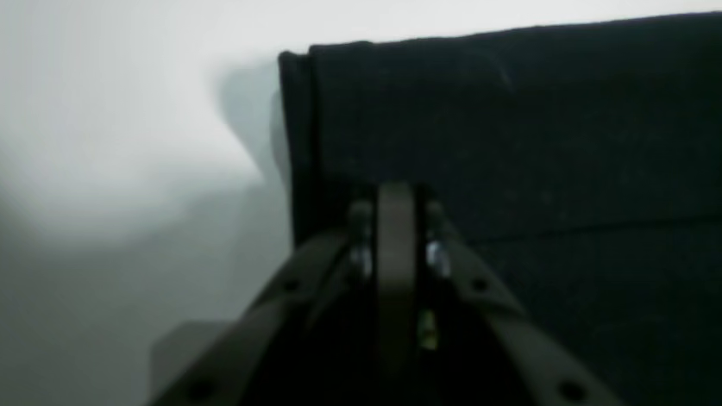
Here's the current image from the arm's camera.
Query: In this picture, how far from the camera is the surface at (x=273, y=309)? (in cm)
Result: 8.1 cm
Query: Could you estimate how far the surface at (x=337, y=102) is from the camera? (in cm)
Result: 13.5 cm
Query: From this vantage point, how far off is the surface at (x=508, y=7)? (in cm)
Result: 14.3 cm
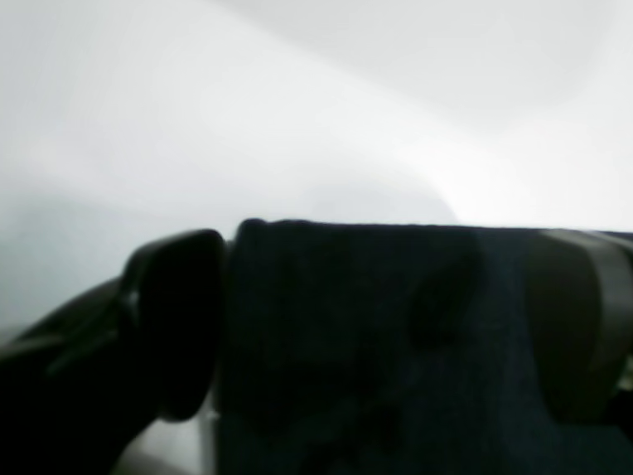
Query: In this picture, how far from the camera is the surface at (x=64, y=16)? (in cm)
Result: 13.1 cm
Query: Could you estimate how far the surface at (x=154, y=230) is from the camera? (in cm)
Result: 12.7 cm
Query: From this vantage point, how far off is the surface at (x=36, y=253)? (in cm)
Result: 12.6 cm
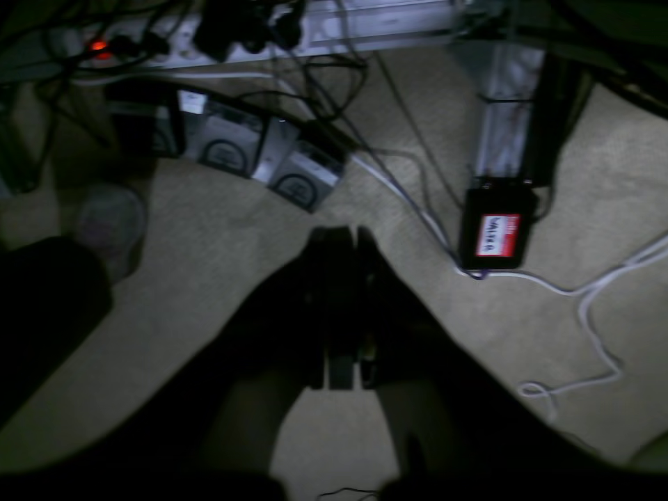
Query: In this picture, how far from the camera is the surface at (x=286, y=122)? (in cm)
Result: 60.7 cm
Query: Could you estimate how far the surface at (x=546, y=232) is from the camera? (in cm)
Result: 72.3 cm
Query: From this vantage point, how far off is the surface at (x=255, y=218)? (in cm)
Result: 71.7 cm
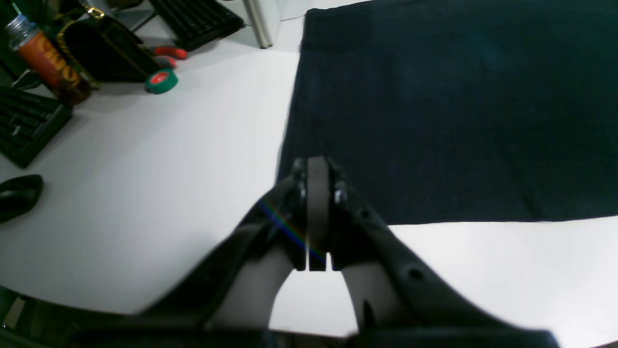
Query: In this picture, how far from the camera is the surface at (x=165, y=211)? (in cm)
Result: 30.6 cm
Query: Could you estimate how far the surface at (x=452, y=90) is from the camera? (in cm)
Result: 29.2 cm
Query: From this vantage point, how far off is the surface at (x=81, y=277)? (in cm)
Result: 28.5 cm
